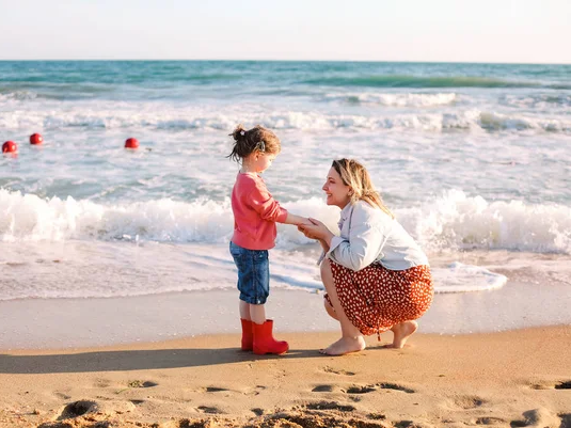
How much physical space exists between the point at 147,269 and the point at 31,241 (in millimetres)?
1693

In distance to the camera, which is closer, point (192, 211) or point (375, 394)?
point (375, 394)

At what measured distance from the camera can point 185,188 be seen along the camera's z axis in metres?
9.32

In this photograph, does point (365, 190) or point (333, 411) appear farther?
point (365, 190)

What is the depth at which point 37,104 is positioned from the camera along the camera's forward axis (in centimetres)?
2046

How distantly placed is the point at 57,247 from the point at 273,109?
12.5m

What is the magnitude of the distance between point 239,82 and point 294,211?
19.7 meters

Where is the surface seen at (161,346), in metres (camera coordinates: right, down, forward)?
(-0.76, 0.81, 4.35)

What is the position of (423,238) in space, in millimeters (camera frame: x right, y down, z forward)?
(1419, 253, 7356)

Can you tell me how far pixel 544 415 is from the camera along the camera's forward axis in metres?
3.15

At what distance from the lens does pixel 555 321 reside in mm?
4887

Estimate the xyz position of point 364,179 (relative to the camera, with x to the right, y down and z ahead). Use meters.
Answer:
(0.46, -0.20, 4.11)

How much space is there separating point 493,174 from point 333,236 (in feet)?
22.0

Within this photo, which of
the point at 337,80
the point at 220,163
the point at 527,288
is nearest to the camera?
the point at 527,288

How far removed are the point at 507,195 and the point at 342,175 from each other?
18.1 feet

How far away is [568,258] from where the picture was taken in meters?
6.73

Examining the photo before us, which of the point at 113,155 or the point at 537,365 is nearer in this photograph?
the point at 537,365

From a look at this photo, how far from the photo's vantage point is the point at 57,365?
3.96m

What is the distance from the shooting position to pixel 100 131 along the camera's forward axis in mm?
15077

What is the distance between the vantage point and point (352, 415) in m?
3.11

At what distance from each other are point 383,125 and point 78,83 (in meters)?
14.1

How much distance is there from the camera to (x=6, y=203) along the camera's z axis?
25.2 feet

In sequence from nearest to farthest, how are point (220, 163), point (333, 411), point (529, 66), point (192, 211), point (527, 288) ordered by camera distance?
1. point (333, 411)
2. point (527, 288)
3. point (192, 211)
4. point (220, 163)
5. point (529, 66)
